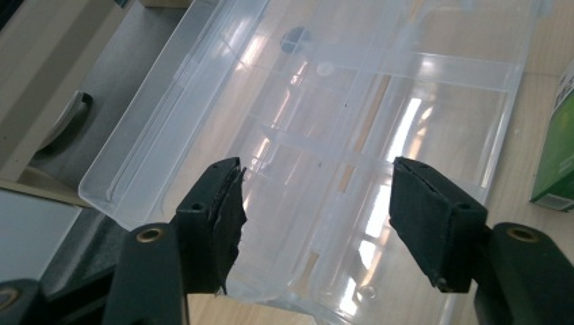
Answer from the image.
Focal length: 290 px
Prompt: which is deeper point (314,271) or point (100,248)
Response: Point (100,248)

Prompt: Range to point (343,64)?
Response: 402 mm

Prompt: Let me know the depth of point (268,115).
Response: 414 mm

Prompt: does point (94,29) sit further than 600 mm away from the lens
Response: Yes

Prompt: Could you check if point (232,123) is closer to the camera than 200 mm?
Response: No

